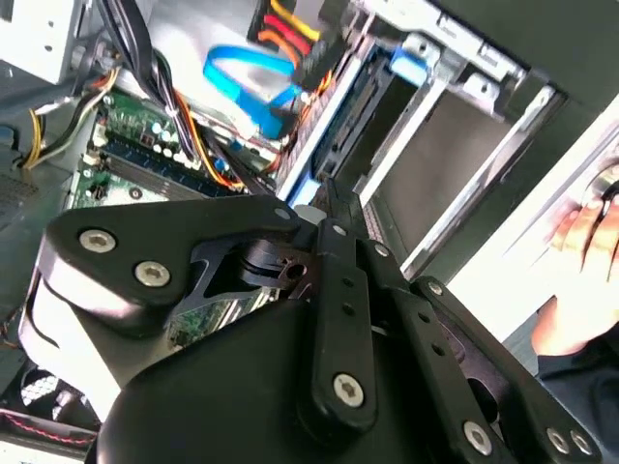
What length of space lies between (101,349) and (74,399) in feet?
1.11

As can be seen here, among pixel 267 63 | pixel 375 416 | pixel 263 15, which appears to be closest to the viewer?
pixel 375 416

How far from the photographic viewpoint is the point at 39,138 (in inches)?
11.85

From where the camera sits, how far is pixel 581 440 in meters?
0.09

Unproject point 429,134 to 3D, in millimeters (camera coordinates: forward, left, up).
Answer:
(304, -97, 75)

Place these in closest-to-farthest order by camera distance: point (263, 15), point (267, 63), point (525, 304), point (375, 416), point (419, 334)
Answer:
point (375, 416) → point (419, 334) → point (263, 15) → point (267, 63) → point (525, 304)

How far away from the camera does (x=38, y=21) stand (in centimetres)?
15.4

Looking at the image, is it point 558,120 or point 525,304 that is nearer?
point 558,120

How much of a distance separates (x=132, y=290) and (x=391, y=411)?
5.3cm

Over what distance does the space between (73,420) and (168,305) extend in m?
0.34

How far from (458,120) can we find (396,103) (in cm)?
10.5

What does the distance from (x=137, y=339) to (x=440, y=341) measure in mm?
65

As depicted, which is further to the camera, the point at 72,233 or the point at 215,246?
the point at 215,246

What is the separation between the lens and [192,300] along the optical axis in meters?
0.10

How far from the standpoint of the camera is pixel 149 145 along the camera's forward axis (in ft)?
1.06

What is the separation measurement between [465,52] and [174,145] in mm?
245

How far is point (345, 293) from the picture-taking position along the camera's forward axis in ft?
0.29

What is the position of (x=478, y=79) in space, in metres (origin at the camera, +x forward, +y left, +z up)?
(0.173, -0.077, 0.068)

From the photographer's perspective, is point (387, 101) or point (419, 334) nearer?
point (419, 334)

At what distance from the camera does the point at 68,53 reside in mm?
165

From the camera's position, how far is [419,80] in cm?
17.0

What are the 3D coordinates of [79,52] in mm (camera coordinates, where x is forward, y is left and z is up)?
(235, 142, 110)

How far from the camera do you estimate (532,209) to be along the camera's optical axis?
1.290 feet
